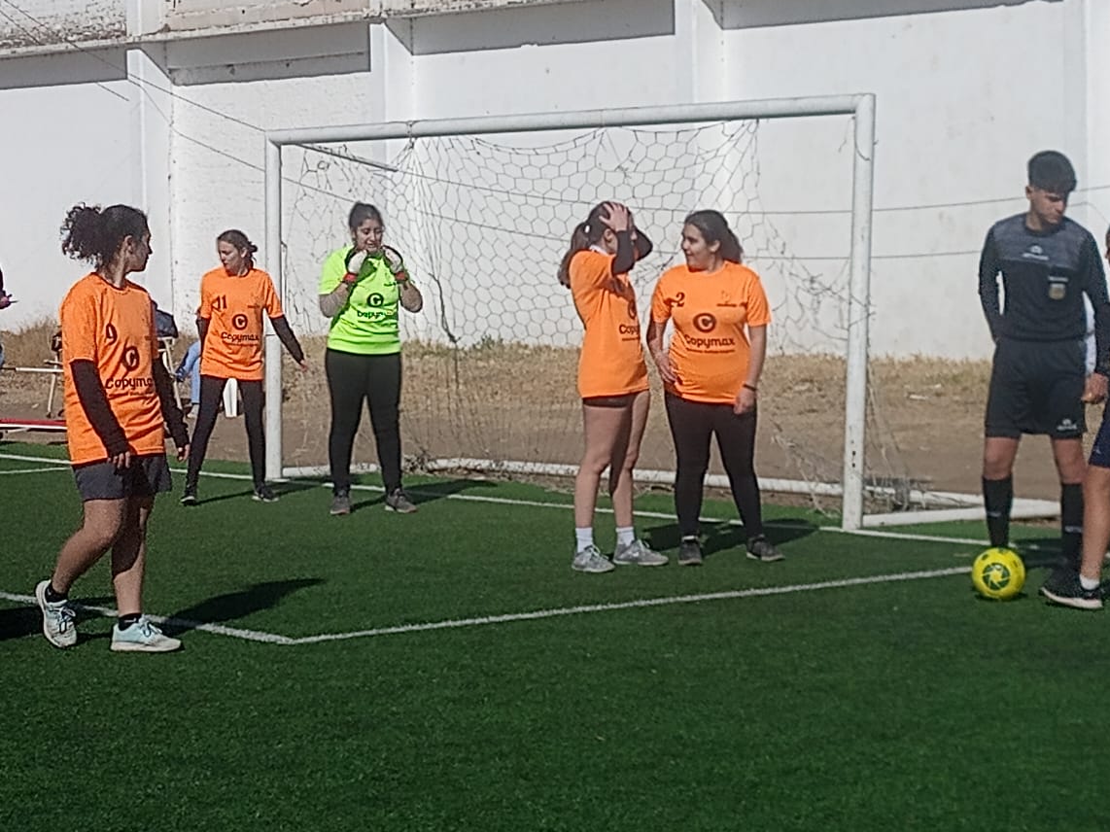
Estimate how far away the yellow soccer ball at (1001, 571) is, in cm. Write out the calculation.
Edge pixels: (970, 574), (1026, 574)
Physical span ~ 26.8 cm
Span in pixels = 1026 - 970 = 56 px
Focal length ~ 1870 px
Distance = focal length * physical span / span in pixels = 1870 * 26.8 / 56 = 894.9 cm
